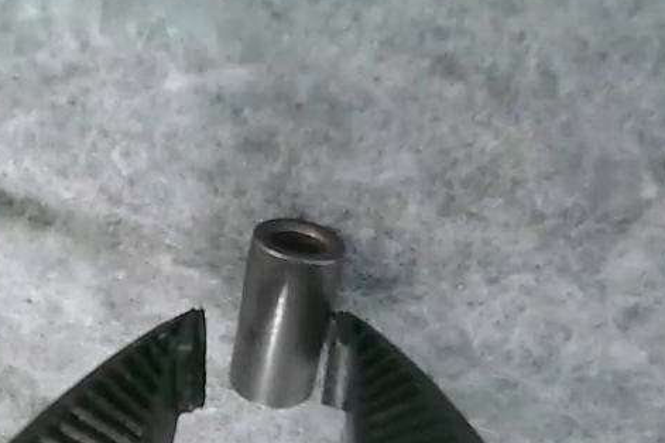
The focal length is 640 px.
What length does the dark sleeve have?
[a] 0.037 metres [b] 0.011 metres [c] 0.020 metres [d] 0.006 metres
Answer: a
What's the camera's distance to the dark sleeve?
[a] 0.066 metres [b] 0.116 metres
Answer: b
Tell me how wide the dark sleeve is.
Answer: 0.018 metres.
